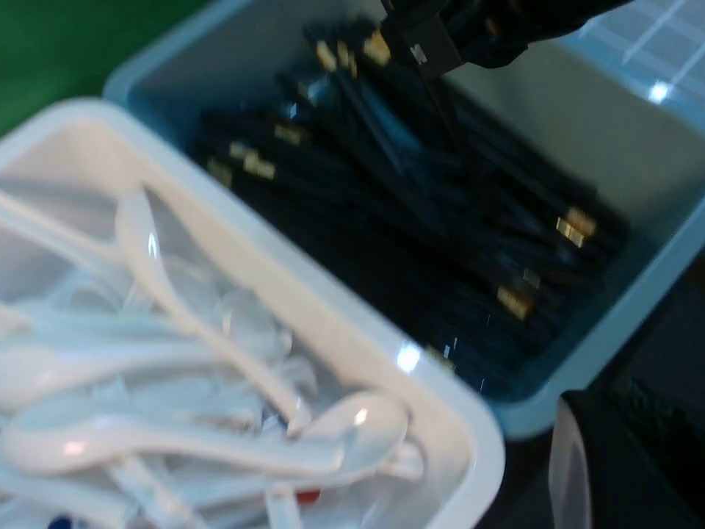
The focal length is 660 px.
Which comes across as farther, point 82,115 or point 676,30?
point 676,30

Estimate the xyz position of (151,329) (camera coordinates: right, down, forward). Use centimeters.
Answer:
(-10.4, 3.4, 34.5)

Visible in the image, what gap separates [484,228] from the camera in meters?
0.415

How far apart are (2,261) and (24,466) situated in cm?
11.8

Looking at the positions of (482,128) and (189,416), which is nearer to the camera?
(189,416)

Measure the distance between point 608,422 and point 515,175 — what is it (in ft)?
1.143

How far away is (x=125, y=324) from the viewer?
1.124 feet

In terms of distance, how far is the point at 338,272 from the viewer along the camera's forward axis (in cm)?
40.9

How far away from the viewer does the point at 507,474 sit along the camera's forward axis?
37.8 centimetres

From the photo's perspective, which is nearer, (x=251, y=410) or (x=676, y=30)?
(x=251, y=410)

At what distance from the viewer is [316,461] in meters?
0.307

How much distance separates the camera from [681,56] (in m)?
0.524

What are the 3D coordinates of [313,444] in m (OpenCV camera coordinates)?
(-0.018, 0.086, 0.315)

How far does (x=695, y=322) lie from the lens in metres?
0.417

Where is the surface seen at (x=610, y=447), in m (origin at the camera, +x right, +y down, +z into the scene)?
(0.037, 0.026, 0.094)

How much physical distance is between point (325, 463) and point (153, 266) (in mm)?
138

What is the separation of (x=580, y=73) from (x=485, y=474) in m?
0.253

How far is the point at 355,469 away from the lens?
29.5cm

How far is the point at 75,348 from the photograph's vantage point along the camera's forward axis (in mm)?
326

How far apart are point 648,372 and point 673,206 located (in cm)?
10.2

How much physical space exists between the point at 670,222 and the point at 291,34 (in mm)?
279
